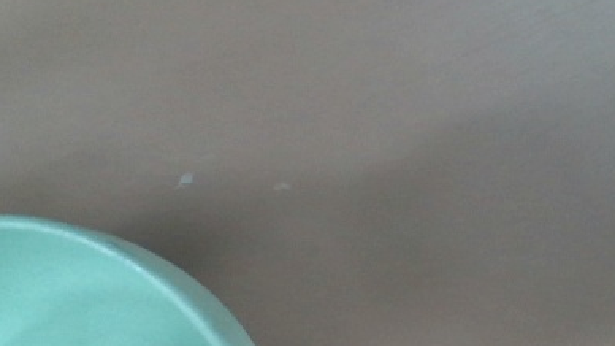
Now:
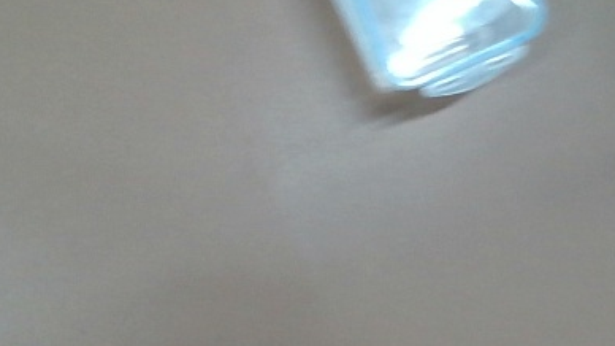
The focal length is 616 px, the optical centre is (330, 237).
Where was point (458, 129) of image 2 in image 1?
out of view
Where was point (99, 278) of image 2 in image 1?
[435, 42]
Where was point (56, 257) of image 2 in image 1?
[377, 1]
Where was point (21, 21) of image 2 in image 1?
out of view
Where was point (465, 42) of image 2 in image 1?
out of view
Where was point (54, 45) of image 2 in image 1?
out of view
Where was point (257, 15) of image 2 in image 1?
out of view
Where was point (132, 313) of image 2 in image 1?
[475, 104]
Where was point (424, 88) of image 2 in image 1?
out of view
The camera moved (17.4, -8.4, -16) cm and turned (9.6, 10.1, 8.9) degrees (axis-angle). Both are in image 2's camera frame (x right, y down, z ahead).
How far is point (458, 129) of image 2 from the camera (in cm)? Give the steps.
Match in image 1: out of view, so can't triangulate
Estimated depth: about 51.6 cm
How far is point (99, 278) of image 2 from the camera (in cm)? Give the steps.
Match in image 1: (435, 42)
Lens distortion: small
With the camera's turn undone = (435, 42) rotated by (-9.6, -10.1, -8.9) degrees = (302, 147)
Disparity in x = 302 - 99 = 203 px
Pixels from centre = 302 - 330 = -28 px
Depth = (focal length * move right - pixels from centre * move ahead) / disparity = (616 * 17.4 - (-28) * (-16)) / 203 = (10718.4 - 448) / 203 = 10270.4 / 203 = 50.6 cm
